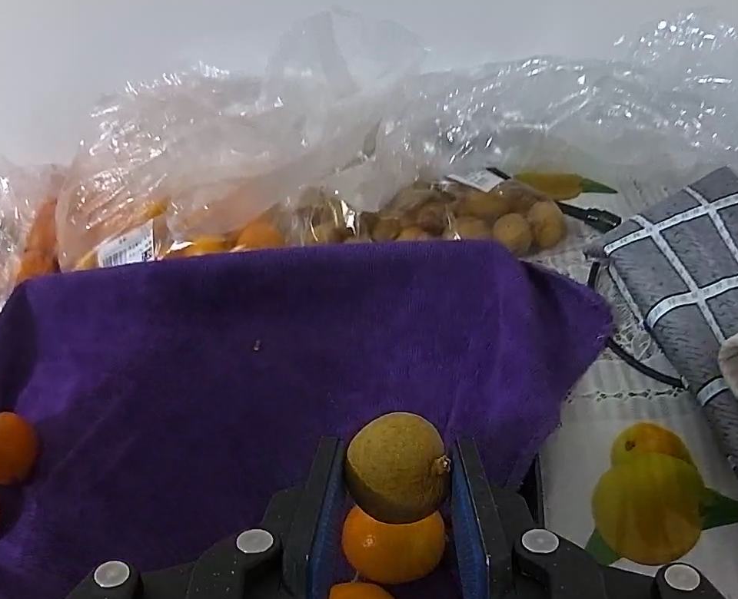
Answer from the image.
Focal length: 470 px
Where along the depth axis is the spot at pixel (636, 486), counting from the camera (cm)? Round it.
16 cm.
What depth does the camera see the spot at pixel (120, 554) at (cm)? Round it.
17 cm.
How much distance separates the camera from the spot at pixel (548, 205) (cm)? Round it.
26 cm.
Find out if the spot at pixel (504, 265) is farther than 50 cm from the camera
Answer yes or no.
No.
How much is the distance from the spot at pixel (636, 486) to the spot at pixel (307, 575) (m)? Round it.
0.15 m.
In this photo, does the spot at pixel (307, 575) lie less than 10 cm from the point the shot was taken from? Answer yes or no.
Yes.
